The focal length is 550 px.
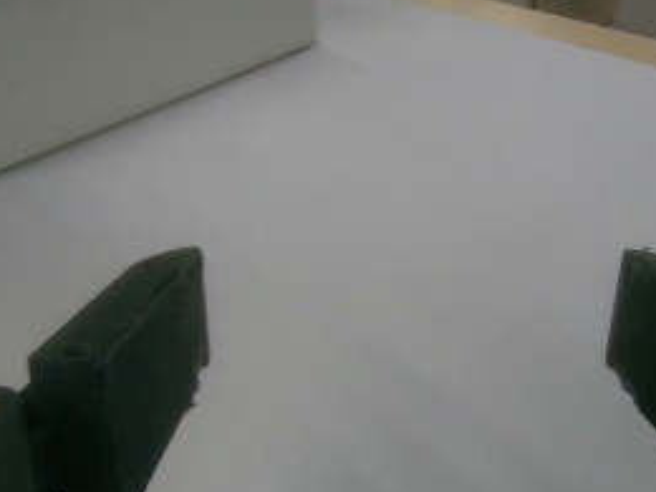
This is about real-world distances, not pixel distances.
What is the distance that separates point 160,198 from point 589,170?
231 mm

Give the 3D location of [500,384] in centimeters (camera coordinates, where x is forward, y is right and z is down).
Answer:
(19.6, 6.3, 5.1)

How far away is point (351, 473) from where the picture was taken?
0.18 metres

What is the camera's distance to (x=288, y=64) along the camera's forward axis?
411mm

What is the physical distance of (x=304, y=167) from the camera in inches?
12.21

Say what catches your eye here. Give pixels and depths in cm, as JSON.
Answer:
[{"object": "bin", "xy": [82, 44], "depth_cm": 32.2}]

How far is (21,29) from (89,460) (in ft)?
1.00

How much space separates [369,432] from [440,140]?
0.620 ft

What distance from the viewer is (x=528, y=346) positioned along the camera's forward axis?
8.15 inches

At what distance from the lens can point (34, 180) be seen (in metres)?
0.33

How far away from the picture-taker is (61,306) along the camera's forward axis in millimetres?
249

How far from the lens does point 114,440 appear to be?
0.221 feet

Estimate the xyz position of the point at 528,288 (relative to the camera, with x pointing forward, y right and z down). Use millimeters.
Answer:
(228, 85, 18)

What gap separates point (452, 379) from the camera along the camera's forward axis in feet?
0.66

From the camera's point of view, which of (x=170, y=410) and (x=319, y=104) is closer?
(x=170, y=410)

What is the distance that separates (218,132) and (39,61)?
0.341 ft

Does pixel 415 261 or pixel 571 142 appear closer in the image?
pixel 415 261

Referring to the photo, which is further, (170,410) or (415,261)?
(415,261)
